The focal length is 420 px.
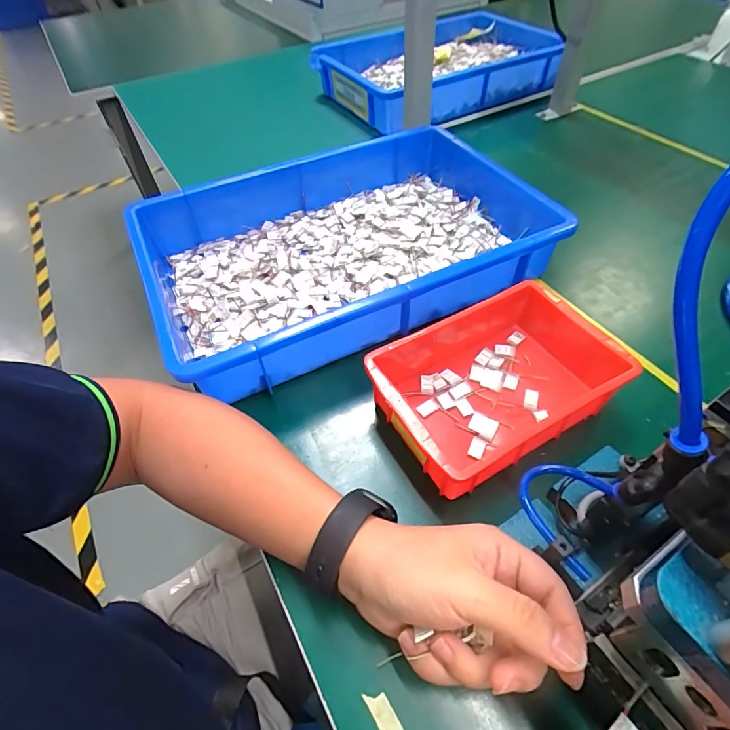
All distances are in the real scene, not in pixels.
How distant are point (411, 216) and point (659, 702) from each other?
1.669 feet

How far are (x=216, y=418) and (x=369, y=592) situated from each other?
0.555 feet

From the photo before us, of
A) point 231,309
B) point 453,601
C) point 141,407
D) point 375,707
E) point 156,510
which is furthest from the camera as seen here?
point 156,510

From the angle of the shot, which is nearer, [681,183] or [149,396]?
[149,396]

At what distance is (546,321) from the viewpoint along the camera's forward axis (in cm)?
42.3

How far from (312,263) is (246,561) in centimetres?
36.0

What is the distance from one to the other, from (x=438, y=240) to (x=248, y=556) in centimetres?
44.4

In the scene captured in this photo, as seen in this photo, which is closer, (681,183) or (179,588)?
(179,588)

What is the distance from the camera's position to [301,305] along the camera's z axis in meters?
0.462

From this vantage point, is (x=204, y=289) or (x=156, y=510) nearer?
(x=204, y=289)

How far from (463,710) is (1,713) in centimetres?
23.7

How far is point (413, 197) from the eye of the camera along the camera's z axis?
588mm

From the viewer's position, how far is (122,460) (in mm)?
322

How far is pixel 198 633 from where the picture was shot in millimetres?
459

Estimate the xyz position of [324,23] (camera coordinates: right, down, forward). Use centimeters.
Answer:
(-10.6, -88.9, 109.6)

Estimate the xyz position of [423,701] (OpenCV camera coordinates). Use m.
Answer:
(0.037, 0.210, 0.265)

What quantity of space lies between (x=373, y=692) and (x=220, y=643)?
26.6cm

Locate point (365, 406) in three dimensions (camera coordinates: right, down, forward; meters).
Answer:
(0.001, 0.040, 0.408)

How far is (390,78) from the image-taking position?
863 millimetres

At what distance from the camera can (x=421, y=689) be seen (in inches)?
10.55

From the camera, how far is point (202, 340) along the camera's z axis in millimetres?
441

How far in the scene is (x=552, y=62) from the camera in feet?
2.625

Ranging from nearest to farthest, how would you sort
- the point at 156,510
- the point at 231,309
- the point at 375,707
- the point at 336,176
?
1. the point at 375,707
2. the point at 231,309
3. the point at 336,176
4. the point at 156,510
